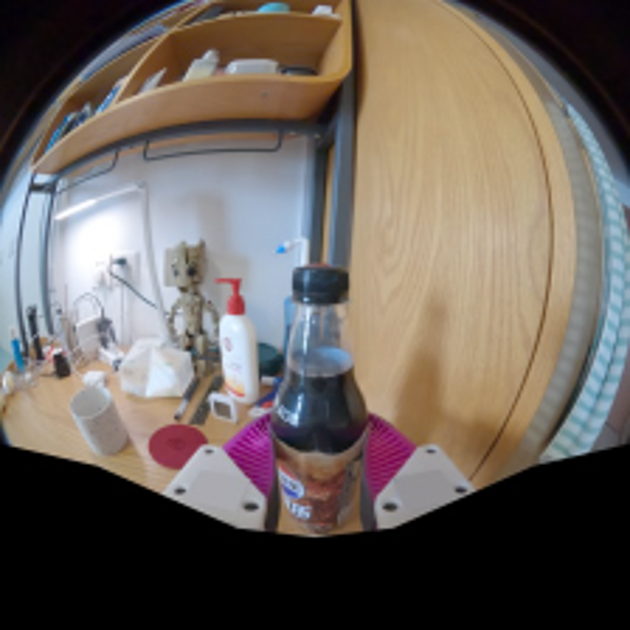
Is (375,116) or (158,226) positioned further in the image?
(158,226)

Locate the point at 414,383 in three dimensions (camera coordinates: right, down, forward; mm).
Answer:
(100, 71, 229)

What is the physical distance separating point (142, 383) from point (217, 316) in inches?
7.70

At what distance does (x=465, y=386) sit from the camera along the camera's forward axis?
0.528 ft

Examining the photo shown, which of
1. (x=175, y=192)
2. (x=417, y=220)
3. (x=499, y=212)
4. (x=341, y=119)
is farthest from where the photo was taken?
(x=175, y=192)

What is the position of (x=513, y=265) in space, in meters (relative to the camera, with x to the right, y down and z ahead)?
(0.128, -0.031, 0.118)

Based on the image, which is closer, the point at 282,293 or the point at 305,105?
the point at 305,105

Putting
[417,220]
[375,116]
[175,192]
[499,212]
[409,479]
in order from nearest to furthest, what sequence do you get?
[409,479], [499,212], [417,220], [375,116], [175,192]

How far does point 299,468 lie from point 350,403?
1.66 inches

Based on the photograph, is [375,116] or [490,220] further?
[375,116]

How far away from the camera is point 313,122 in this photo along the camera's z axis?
0.387m

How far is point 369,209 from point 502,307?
0.790 ft

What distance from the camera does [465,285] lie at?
165 mm

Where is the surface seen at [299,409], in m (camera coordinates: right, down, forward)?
(-0.007, 0.041, 0.099)

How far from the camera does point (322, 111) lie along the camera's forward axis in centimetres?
37.4

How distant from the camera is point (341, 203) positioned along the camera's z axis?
0.363 m

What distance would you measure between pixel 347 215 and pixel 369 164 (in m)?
0.093

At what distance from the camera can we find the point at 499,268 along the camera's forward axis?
13.1 cm

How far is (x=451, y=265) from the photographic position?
0.587 ft

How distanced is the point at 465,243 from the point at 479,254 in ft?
0.057

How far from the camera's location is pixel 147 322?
1.730 ft

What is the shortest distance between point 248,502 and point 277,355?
1.466ft

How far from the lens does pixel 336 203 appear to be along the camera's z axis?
362 mm
